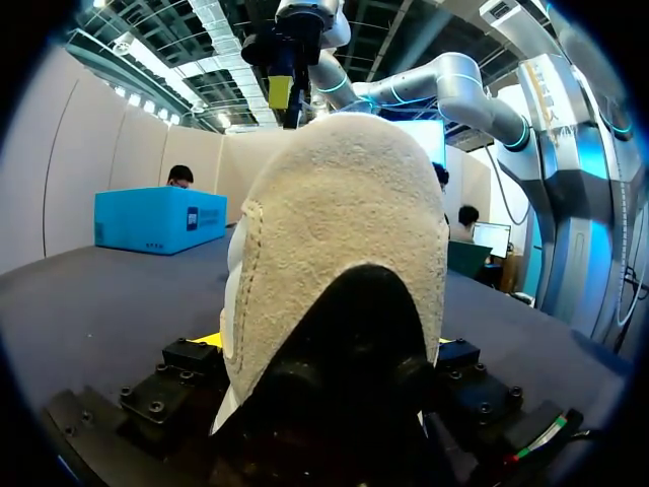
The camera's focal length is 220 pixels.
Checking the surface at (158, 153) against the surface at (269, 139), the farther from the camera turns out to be the surface at (269, 139).
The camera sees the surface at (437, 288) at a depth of 56 millimeters.
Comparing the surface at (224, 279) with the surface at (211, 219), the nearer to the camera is the surface at (224, 279).
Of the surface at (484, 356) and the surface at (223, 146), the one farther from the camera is the surface at (223, 146).
